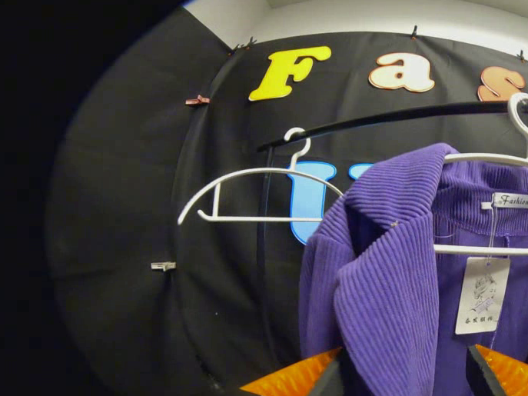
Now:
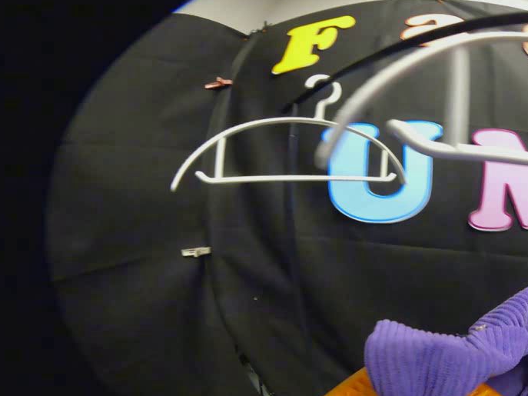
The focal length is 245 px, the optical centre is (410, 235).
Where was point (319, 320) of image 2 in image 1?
[275, 335]
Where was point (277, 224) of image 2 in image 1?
[240, 246]
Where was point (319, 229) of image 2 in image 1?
[278, 254]
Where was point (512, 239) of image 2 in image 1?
hidden
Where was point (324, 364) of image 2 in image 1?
hidden
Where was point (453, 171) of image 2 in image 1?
hidden
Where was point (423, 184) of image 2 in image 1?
hidden
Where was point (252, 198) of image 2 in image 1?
hidden
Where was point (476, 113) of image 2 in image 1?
hidden
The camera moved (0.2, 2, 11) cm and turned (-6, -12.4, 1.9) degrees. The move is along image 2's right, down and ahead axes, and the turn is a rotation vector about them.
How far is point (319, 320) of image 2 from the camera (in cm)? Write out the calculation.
In image 1: (275, 335)
Lens distortion: too large to triangulate
Depth by eye: about 74.7 cm
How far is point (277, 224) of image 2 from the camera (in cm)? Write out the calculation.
In image 1: (240, 246)
Lens distortion: too large to triangulate
Depth by eye: about 68.1 cm
